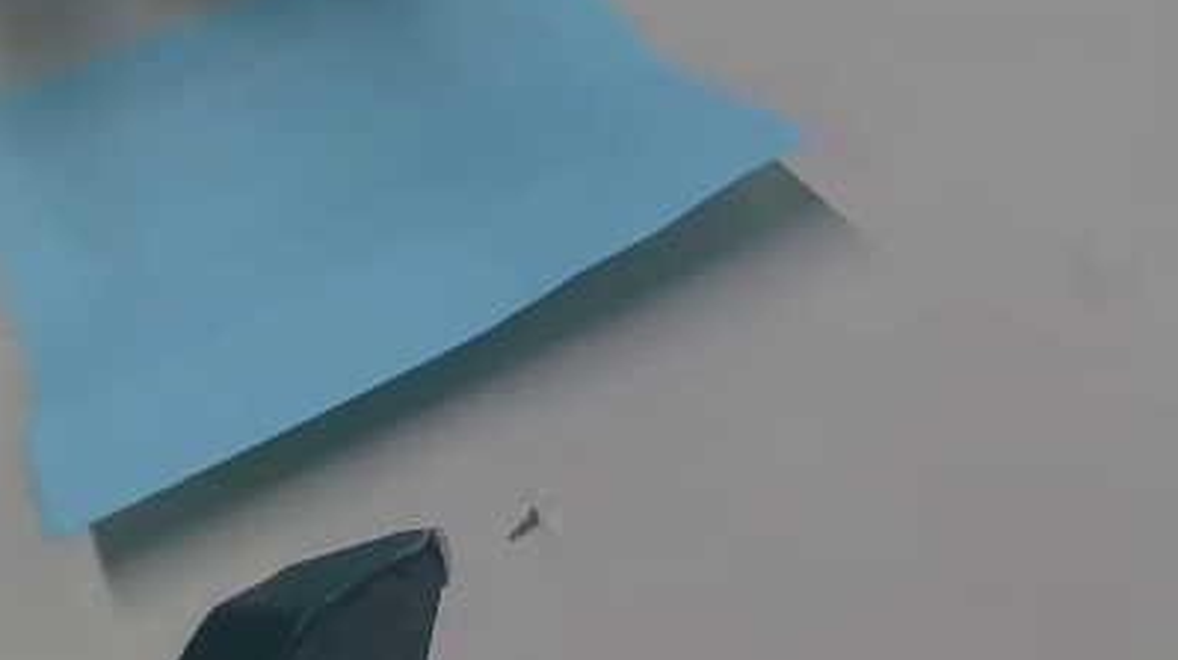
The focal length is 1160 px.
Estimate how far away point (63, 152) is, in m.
0.243
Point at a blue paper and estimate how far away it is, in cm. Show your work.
Pixel: (176, 264)
Opposite edges: (20, 327), (621, 21)
Size in the image = √((621 - 20)² + (327 - 21)²) = 674 px
True size ≈ 13.7 cm
Depth = focal length · true size / size in the image = 1160 · 13.7 / 674 = 23.6 cm
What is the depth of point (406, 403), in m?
0.200
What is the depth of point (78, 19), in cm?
27.0
